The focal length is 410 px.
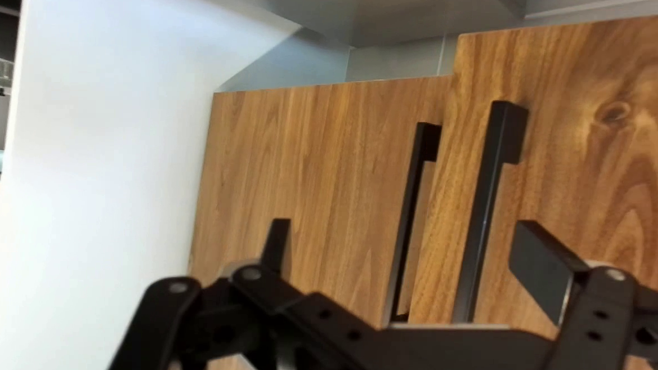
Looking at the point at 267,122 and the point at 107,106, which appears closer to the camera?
the point at 267,122

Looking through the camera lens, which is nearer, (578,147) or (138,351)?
(138,351)

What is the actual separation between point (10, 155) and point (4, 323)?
285mm

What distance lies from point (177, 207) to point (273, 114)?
12.67 inches

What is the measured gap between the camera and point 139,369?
80 millimetres

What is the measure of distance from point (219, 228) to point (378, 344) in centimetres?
69.1

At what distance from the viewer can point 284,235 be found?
0.140 metres

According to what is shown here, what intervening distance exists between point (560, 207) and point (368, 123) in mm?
222

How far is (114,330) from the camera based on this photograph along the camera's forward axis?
778 mm

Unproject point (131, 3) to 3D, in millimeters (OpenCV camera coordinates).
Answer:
(-343, -316, 709)

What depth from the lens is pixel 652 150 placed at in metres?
0.268

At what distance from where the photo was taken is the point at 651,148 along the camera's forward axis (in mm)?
269

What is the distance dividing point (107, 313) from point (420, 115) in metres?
0.695

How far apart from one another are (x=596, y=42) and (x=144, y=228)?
2.467 feet

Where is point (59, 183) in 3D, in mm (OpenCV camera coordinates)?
(-459, -2, 691)

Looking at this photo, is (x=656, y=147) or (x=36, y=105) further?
(x=36, y=105)

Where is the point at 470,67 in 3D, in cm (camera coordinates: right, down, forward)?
(12.8, -10.6, 37.3)

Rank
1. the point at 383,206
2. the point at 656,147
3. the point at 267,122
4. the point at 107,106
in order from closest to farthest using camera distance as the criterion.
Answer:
the point at 656,147 < the point at 383,206 < the point at 267,122 < the point at 107,106

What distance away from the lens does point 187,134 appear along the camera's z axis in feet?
2.624

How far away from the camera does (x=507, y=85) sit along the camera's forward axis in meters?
0.346

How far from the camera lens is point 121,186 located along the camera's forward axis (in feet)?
2.450

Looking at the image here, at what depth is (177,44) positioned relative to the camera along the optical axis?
0.765 m

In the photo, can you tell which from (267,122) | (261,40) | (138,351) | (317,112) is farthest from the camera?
(261,40)
